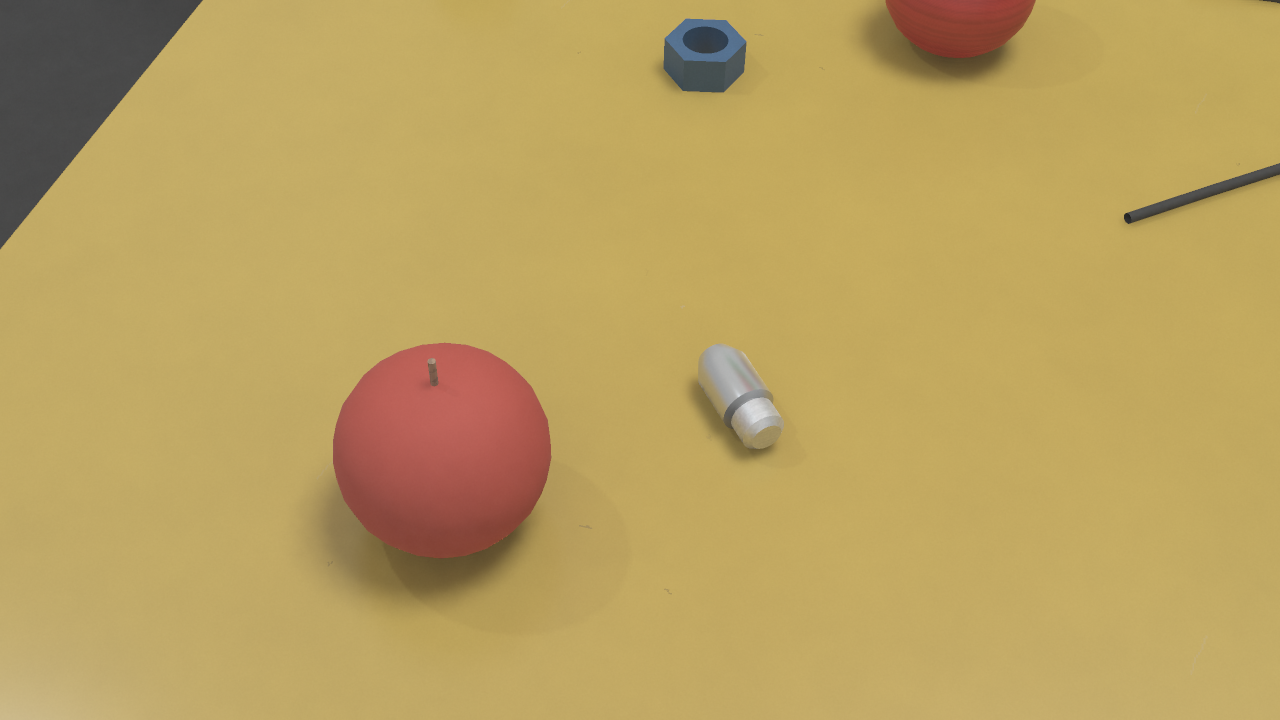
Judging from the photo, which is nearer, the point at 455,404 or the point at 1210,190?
the point at 455,404

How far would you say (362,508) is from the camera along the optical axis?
463mm

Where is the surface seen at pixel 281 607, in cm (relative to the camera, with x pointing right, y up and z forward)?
(-11.6, -8.0, 48.0)

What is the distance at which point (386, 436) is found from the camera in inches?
17.81

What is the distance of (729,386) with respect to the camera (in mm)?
523

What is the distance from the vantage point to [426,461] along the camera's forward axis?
449mm

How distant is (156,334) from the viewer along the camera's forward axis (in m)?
0.561

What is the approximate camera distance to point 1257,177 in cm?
62.9

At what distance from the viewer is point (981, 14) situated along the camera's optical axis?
64.8cm

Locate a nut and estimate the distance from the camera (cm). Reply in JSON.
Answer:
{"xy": [704, 55], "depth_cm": 65.9}

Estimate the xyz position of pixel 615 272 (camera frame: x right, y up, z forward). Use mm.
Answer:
(-10, 35, 588)

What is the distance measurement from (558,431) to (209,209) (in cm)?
18.9

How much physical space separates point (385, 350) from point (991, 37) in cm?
30.6

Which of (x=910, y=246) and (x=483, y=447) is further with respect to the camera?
(x=910, y=246)

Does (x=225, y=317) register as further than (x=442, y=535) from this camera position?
Yes

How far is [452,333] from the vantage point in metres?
0.564

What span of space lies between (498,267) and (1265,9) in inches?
16.00

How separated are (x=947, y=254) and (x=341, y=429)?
26.3 centimetres
